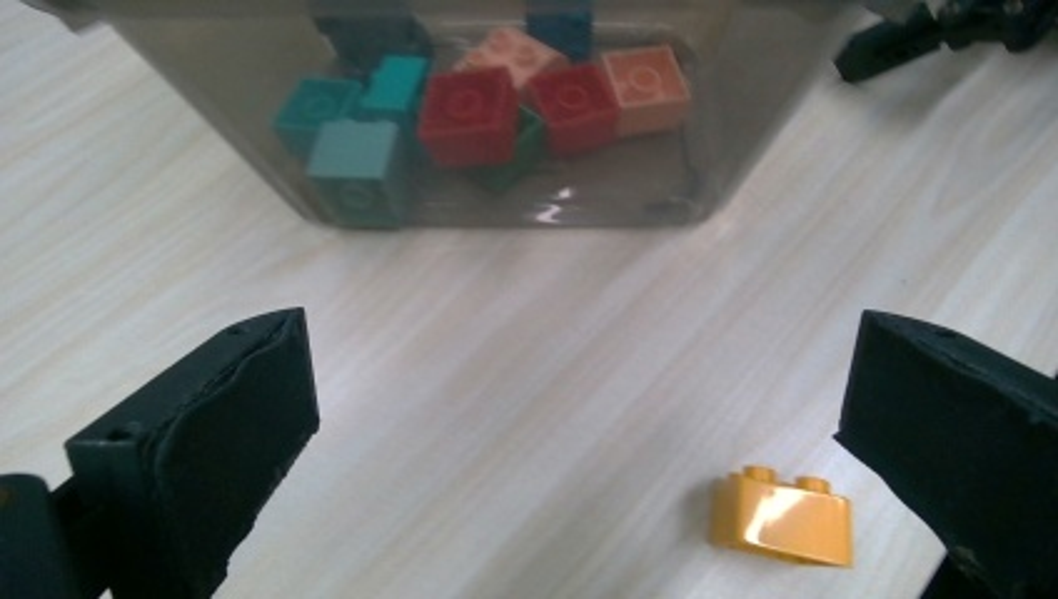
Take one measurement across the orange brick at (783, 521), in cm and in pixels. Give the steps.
True size ≈ 2.1 cm
Endpoints: (776, 558), (792, 484)
Apparent size = sqrt((792 - 776)^2 + (558 - 484)^2) = 76 px
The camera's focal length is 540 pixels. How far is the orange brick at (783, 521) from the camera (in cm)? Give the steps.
Depth = focal length * true size / apparent size = 540 * 2.1 / 76 = 14.9 cm
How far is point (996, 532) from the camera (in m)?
0.07
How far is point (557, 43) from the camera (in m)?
0.14
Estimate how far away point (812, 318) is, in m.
0.21
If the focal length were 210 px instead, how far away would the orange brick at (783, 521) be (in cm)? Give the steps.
Depth = focal length * true size / apparent size = 210 * 2.1 / 76 = 5.8 cm
